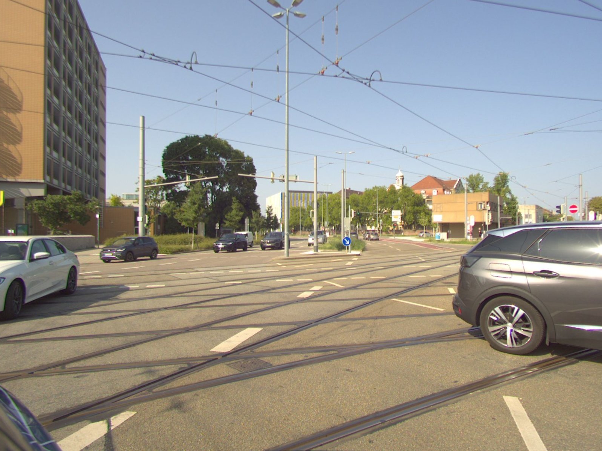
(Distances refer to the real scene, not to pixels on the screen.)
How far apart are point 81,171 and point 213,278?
2578 inches

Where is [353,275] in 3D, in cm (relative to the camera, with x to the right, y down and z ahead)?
(165, 153, 1176)

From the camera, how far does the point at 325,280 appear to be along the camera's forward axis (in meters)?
10.6

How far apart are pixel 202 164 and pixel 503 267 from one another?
78404 mm

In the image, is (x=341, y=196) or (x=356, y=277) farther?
(x=341, y=196)

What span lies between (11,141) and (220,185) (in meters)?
29.9

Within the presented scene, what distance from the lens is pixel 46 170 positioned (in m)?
46.9

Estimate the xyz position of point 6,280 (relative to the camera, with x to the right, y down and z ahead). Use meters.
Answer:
(-5.22, 0.95, 6.85)

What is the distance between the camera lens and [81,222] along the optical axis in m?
46.4

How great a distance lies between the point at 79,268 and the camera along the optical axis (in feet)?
33.2

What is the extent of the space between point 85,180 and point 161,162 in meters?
13.3

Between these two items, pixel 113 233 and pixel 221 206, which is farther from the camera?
pixel 221 206

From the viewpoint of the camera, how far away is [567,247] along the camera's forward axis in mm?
4069

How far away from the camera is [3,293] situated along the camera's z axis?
682 cm

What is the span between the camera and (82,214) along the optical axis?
153ft

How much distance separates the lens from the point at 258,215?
61.5 metres

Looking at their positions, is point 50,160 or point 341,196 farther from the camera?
point 50,160

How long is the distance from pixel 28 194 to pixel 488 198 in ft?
209

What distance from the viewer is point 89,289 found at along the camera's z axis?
9.53 m

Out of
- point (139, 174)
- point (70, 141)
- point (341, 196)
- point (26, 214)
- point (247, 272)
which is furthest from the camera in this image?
point (70, 141)

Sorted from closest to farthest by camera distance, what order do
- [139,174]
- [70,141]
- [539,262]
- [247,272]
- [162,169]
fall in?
[539,262] < [247,272] < [139,174] < [70,141] < [162,169]

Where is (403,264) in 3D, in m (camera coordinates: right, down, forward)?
(4.44, 1.65, 16.11)

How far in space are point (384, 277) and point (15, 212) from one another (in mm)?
53671
